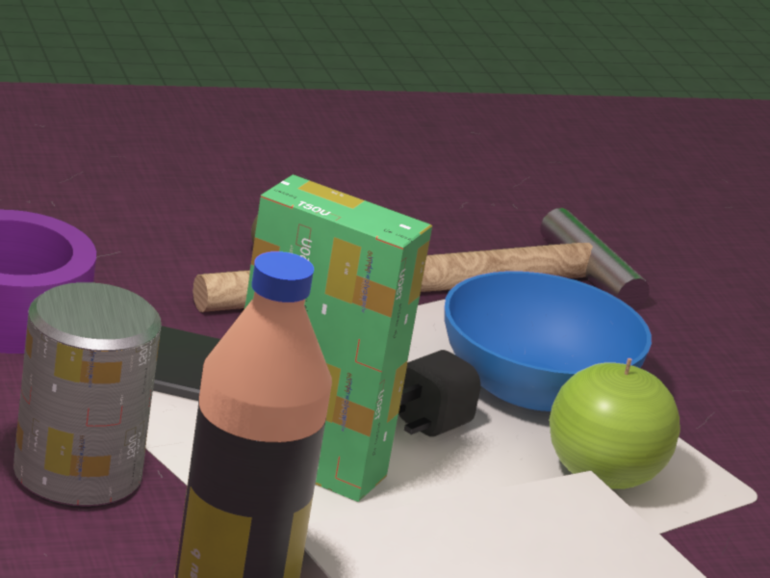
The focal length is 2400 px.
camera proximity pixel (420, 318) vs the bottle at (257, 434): The bottle at (257, 434).
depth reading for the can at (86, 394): 1.32 meters.
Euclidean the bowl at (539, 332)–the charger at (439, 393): 0.16 meters.
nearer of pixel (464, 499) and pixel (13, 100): Pixel (464, 499).
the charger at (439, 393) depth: 1.47 meters.
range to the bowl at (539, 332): 1.61 meters.
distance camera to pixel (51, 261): 1.57 meters.
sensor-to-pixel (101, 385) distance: 1.32 meters.
